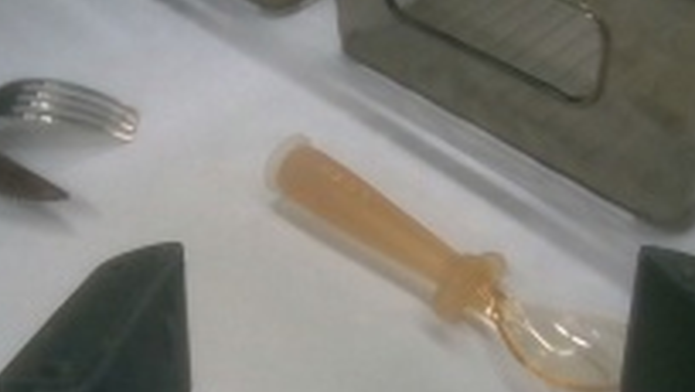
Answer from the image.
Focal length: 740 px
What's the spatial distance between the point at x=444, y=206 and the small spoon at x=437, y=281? 1.4 inches
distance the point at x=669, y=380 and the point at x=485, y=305 4.5 inches
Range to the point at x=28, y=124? 11.2 inches
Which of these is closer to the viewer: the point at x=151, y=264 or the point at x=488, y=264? the point at x=151, y=264
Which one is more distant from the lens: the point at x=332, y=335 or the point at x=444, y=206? the point at x=444, y=206
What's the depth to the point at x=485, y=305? 8.0 inches
